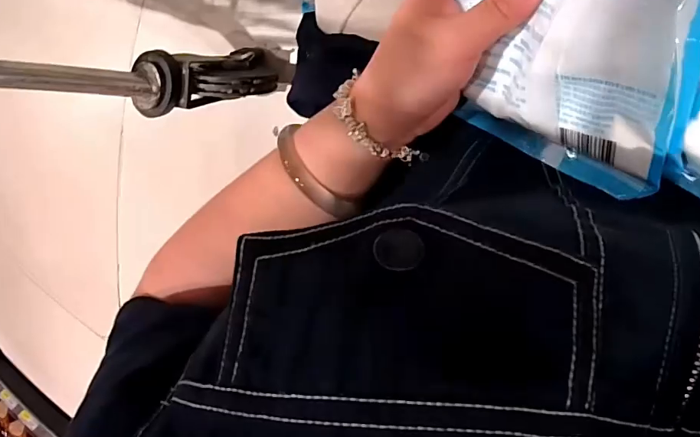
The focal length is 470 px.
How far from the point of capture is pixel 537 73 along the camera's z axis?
19.8 centimetres

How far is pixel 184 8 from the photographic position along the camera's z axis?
563mm

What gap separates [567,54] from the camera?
0.18 metres

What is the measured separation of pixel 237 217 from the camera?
258 mm

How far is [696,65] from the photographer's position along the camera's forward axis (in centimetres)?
17.6

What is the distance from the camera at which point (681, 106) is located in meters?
0.18

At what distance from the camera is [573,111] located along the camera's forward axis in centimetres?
20.1

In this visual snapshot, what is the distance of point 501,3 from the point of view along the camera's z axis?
191 millimetres
